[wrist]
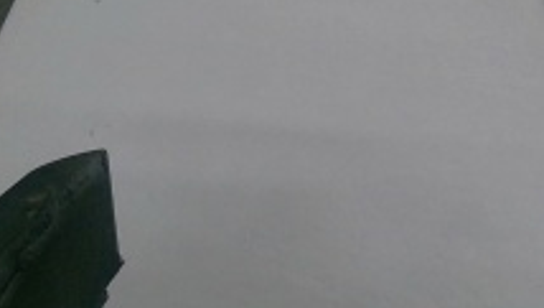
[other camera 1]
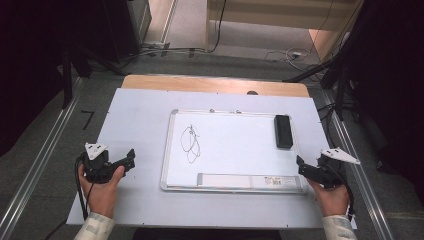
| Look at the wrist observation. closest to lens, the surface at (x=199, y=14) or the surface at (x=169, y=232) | the surface at (x=169, y=232) |
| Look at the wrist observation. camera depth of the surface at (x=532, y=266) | 7 in |
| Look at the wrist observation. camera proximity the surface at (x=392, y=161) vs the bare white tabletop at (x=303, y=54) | the surface at (x=392, y=161) |
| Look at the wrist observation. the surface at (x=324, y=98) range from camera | 8 in |
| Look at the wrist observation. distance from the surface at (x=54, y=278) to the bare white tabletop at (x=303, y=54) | 6 in |
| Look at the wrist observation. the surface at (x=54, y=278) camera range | 3 in |
